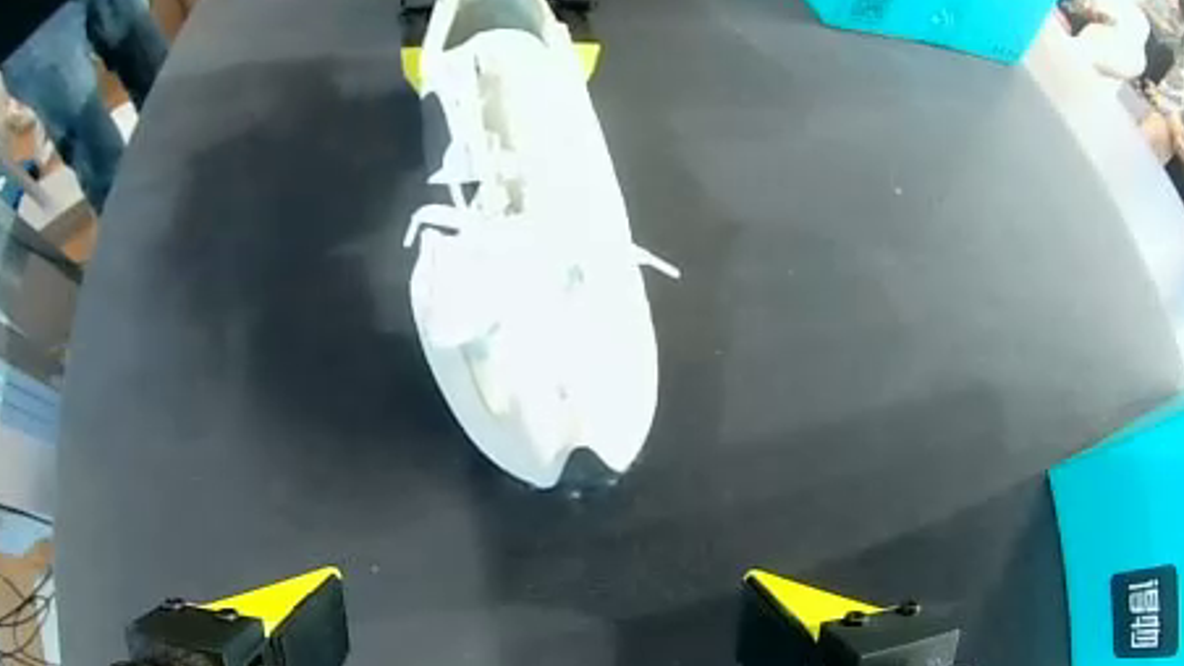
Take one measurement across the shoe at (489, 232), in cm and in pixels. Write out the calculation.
Physical size ≈ 9.5 cm
Endpoints: (415, 266), (614, 176)
Apparent size = sqrt((614 - 415)^2 + (266 - 176)^2) = 218 px
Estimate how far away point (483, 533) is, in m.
0.248
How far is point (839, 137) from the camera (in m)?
0.328
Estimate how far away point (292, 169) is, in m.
0.330
